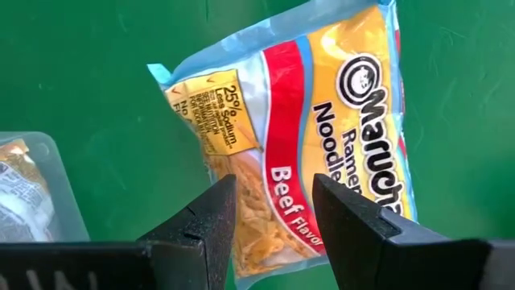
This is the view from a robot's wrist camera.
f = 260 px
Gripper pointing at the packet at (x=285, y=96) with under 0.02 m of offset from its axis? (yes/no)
No.
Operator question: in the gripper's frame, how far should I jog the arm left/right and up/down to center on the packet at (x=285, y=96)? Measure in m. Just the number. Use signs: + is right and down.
0.002, -0.035
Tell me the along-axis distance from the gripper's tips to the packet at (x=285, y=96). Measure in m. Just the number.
0.019
